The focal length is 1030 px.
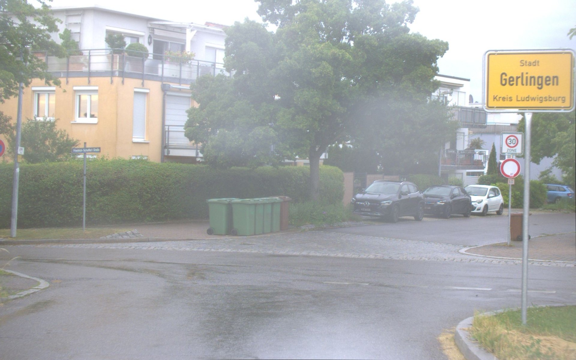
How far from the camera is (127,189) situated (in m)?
34.5

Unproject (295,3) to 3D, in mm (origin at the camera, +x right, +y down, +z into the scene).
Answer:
(313, -6078, 36356)

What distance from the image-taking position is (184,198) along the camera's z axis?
35003mm

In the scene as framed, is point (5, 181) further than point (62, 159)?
No

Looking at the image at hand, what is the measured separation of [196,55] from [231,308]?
33.3m

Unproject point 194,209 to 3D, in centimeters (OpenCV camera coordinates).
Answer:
(-314, 112, 3519)

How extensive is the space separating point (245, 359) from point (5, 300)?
5.16 m

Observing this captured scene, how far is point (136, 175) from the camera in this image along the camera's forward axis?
34.5 metres

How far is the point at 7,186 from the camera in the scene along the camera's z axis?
35329 millimetres

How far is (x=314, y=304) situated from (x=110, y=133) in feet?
94.6

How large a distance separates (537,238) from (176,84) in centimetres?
1685

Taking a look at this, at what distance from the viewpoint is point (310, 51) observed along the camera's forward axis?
31.4 m

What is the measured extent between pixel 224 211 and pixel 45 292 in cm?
1566

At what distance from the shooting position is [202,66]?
163 ft

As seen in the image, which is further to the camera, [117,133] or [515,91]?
[117,133]

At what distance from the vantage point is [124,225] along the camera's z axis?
34.8 meters

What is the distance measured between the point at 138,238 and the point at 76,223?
288 inches

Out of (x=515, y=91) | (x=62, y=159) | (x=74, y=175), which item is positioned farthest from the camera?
(x=62, y=159)

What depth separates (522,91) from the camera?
10829mm

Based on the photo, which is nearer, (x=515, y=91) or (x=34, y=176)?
(x=515, y=91)

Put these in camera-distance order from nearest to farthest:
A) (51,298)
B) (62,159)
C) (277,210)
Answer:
(51,298)
(277,210)
(62,159)

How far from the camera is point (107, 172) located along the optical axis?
114 feet

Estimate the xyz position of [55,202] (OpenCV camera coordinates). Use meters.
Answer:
(-7.84, 0.90, 34.96)
